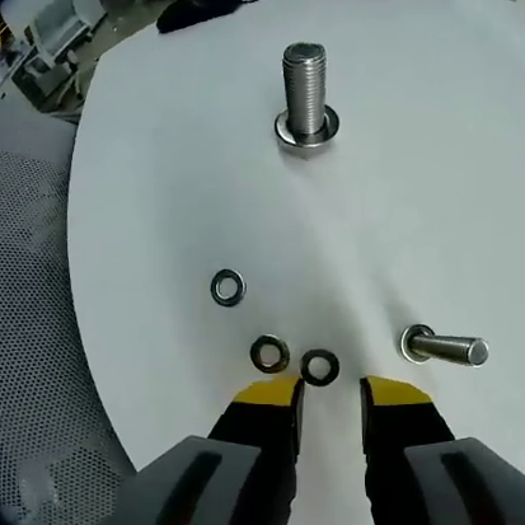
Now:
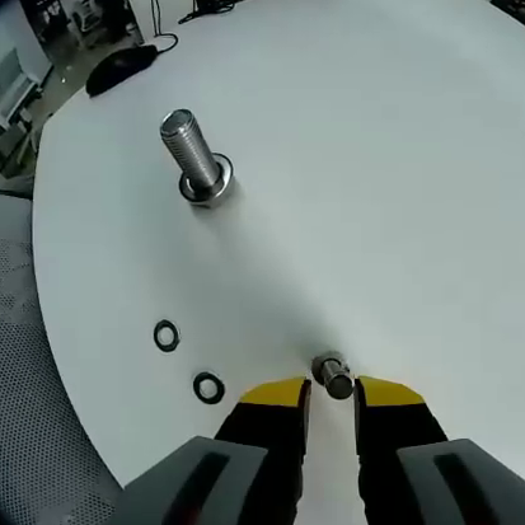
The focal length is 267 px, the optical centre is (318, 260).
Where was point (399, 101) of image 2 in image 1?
[490, 101]
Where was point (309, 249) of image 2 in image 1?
[404, 222]
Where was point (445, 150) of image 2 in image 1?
out of view
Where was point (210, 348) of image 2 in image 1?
[279, 310]
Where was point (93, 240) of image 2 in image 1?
[150, 172]
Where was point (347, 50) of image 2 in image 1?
[440, 40]
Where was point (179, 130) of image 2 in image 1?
[306, 61]
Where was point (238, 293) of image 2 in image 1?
[323, 253]
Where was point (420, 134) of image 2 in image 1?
[507, 137]
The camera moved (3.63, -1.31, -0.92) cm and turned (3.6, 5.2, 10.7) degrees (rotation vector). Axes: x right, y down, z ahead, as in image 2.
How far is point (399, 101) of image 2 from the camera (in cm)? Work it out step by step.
Match in image 1: (490, 101)
Lens distortion: too large to triangulate
Depth: about 20.0 cm
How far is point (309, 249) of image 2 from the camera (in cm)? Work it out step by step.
Match in image 1: (404, 222)
Lens distortion: small
Without the rotation = (404, 222) rotated by (-3.6, -5.2, -10.7) degrees = (371, 227)
Shift in x = 371 - 309 = 62 px
Pixels from centre = 371 - 318 = 53 px
Depth = (focal length * move right - pixels from centre * move ahead) / shift = (267 * 3.63 - 53 * (-0.92)) / 62 = (969.21 - (-48.76)) / 62 = 1017.97 / 62 = 16.4 cm
